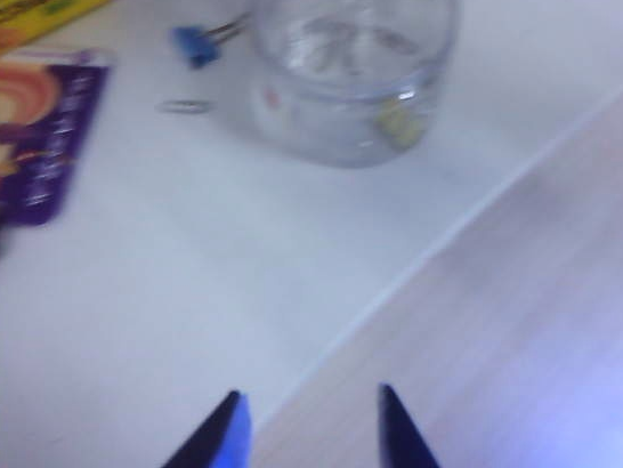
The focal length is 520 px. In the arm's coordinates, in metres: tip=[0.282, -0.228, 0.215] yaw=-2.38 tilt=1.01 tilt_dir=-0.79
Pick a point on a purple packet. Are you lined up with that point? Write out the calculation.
Purple packet: pixel (41, 138)
Spot straight below the gripper: (348, 455)
Offset right in the image ≈ -0.166 m
Offset up in the image ≈ 0.143 m
Image right, in the arm's axes = (cos(yaw), sin(yaw)) = (cos(-2.38), sin(-2.38)) = (-0.724, -0.690)
Image up, in the arm's axes = (-sin(yaw), cos(yaw)) = (0.690, -0.724)
Move = offset right × image right + offset up × image up = -0.166 × (-0.724, -0.690) + 0.143 × (0.690, -0.724) = (0.219, 0.011) m
Goal = tip + move = (0.282, -0.228) + (0.219, 0.011) = (0.501, -0.217) m
Length of the move = √(0.219² + 0.011²) = 0.219 m
Lined up (within 0.02 m)? 0.219 ≥ 0.02, so no
